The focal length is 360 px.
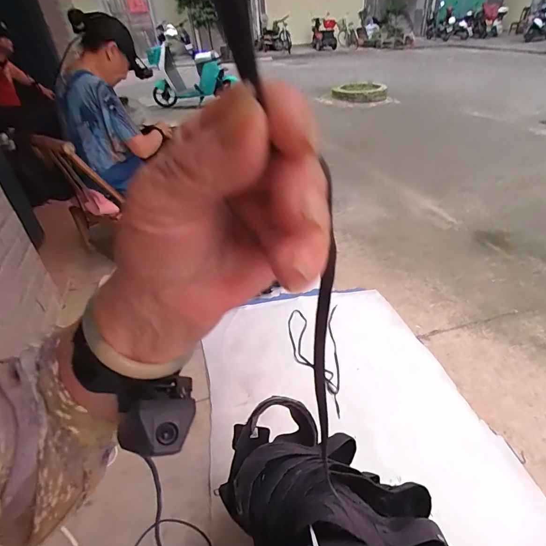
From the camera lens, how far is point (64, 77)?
1395mm

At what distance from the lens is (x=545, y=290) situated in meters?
1.550

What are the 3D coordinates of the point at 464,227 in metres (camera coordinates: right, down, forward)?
(1.114, -0.257, 2.039)

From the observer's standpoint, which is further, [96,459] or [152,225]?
[96,459]

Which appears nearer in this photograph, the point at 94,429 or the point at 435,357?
the point at 94,429

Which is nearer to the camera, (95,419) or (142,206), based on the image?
(142,206)

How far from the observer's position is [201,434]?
40.15 inches

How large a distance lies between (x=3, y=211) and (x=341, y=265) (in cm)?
130.2

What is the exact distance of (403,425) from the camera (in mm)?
972

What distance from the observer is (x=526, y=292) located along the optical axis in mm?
1542

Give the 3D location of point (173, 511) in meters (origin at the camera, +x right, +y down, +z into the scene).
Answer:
(-0.246, 0.592, 0.865)

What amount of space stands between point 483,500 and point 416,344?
55.0 cm

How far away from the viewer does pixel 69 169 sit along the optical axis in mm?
1476

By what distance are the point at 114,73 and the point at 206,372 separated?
1.196 m

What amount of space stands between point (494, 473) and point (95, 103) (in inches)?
70.96

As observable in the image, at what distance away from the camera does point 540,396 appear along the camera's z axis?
1.065 meters

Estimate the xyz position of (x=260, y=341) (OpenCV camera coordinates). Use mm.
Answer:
(-43, 249, 1284)

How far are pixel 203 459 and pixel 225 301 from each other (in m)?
0.960

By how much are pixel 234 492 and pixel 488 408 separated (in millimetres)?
827

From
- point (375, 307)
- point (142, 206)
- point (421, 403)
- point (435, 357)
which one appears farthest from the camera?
point (375, 307)

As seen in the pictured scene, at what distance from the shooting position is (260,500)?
57.6cm

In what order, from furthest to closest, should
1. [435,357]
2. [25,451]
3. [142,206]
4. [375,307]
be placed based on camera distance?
[375,307] → [435,357] → [25,451] → [142,206]

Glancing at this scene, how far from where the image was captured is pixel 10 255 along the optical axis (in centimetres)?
118.5
